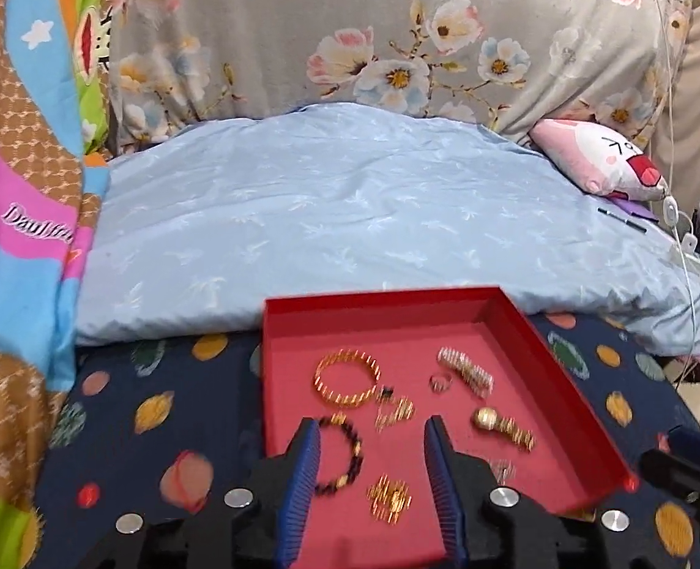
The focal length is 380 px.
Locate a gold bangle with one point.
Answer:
[346,376]

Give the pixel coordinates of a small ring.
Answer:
[439,383]

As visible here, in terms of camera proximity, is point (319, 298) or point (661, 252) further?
point (661, 252)

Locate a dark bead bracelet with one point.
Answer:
(342,457)

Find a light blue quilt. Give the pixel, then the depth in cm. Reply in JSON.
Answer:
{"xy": [370, 223], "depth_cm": 50.1}

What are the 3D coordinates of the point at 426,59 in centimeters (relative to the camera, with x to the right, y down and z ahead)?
(20.4, -64.4, 91.7)

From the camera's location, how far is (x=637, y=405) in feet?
0.98

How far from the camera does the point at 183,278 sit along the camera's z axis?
36.9cm

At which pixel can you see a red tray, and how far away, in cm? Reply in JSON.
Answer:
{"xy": [554, 370], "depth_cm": 28.2}

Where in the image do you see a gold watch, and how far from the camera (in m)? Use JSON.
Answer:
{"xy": [502, 422], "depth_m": 0.274}

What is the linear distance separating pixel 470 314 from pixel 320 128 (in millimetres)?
731

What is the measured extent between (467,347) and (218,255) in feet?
0.95

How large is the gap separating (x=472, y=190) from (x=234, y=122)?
0.65 metres

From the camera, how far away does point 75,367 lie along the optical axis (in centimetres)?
30.8

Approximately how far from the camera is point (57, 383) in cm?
27.7

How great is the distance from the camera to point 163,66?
80.4cm

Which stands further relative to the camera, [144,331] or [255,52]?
[255,52]

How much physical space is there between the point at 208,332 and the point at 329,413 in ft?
0.48

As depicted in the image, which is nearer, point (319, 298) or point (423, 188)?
point (319, 298)

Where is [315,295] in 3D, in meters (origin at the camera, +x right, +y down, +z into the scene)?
(-0.031, 0.010, 0.340)

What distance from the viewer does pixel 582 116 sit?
96.5 centimetres

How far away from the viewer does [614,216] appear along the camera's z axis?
2.390ft

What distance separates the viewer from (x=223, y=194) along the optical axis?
0.56 meters
